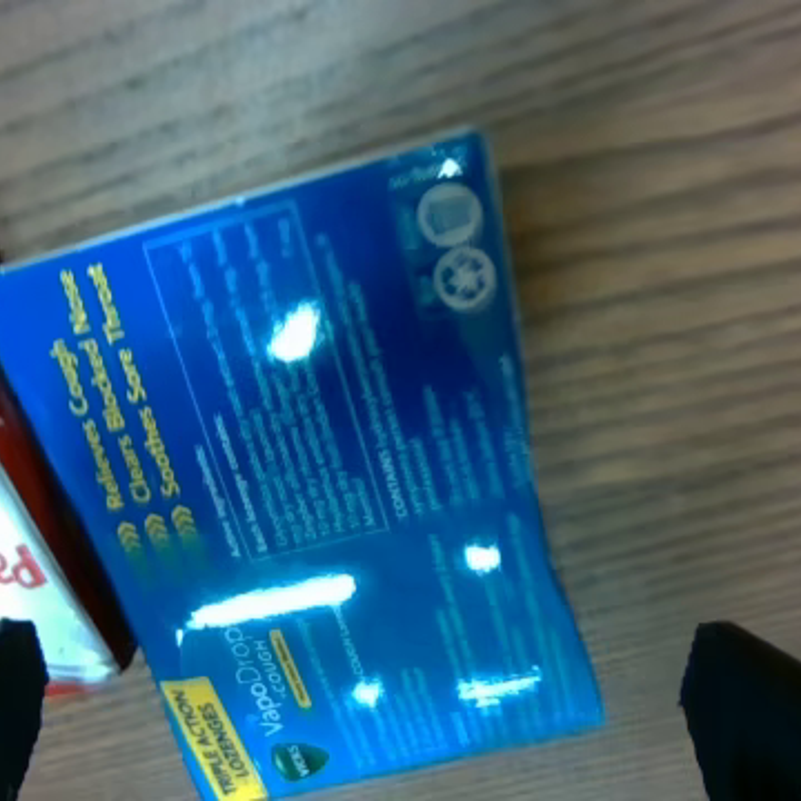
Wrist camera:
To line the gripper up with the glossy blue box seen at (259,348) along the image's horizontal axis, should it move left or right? left
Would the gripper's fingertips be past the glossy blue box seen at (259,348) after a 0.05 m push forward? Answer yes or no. Yes
